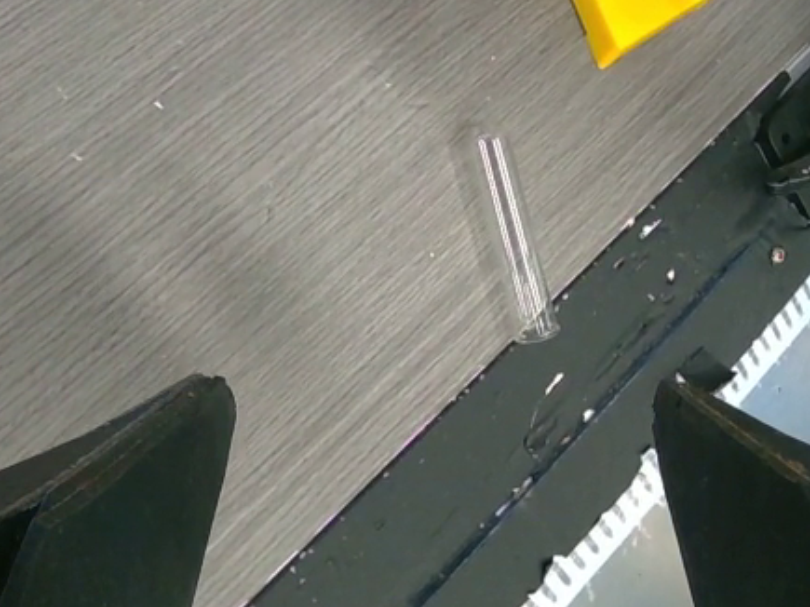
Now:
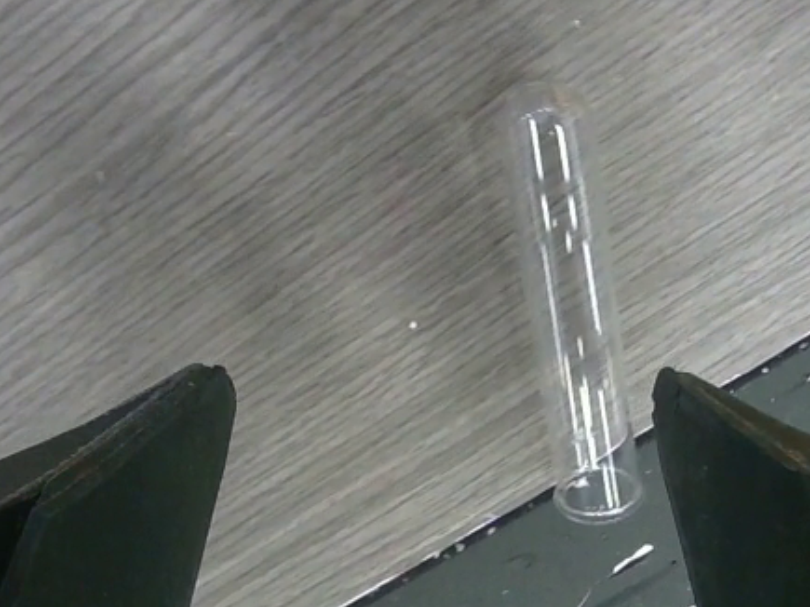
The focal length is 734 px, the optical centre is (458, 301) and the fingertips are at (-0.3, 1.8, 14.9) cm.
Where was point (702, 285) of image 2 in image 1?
[560, 221]
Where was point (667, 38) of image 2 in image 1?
[526, 104]
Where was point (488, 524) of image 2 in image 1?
[480, 372]
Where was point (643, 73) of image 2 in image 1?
[518, 120]
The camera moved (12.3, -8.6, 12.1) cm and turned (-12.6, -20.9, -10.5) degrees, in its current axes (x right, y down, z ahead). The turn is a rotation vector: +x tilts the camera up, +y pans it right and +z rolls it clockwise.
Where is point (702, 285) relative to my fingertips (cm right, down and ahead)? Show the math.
Same point in image 1: (560, 221)
Lens distortion: small
With the camera's turn undone = (560, 221) rotated by (12.6, 20.9, 10.5) degrees = (908, 79)
Parallax in x = 908 - 702 = 206 px
Pixels from centre = 908 - 458 = 450 px
Depth = (focal length * move right - pixels from centre * move ahead) / parallax = (734 * 12.3 - 450 * 12.1) / 206 = (9028.2 - 5445) / 206 = 3583.2 / 206 = 17.4 cm
Right of the camera = (x - centre x) * depth / focal length = (702 - 458) * 17.4 / 734 = 5.8 cm
Down from the camera = (y - centre y) * depth / focal length = (285 - 301) * 17.4 / 734 = -0.4 cm
Offset = (right, down, depth) - fingertips = (5.8, -0.4, 17.4) - (-0.3, 1.8, 14.9) = (6.1, -2.2, 2.5) cm
Between the fingers? no
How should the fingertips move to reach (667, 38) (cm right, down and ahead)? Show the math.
Same point in image 1: (526, 104)
Lens distortion: small
With the camera's turn undone = (526, 104) rotated by (12.6, 20.9, 10.5) degrees = (903, -75)
Parallax in x = 903 - 667 = 236 px
Pixels from centre = 903 - 458 = 445 px
Depth = (focal length * move right - pixels from centre * move ahead) / parallax = (734 * 12.3 - 445 * 12.1) / 236 = (9028.2 - 5384.5) / 236 = 3643.7 / 236 = 15.4 cm
Right of the camera = (x - centre x) * depth / focal length = (667 - 458) * 15.4 / 734 = 4.4 cm
Down from the camera = (y - centre y) * depth / focal length = (38 - 301) * 15.4 / 734 = -5.5 cm
Offset = (right, down, depth) - fingertips = (4.4, -5.5, 15.4) - (-0.3, 1.8, 14.9) = (4.7, -7.3, 0.5) cm
Between the fingers? no
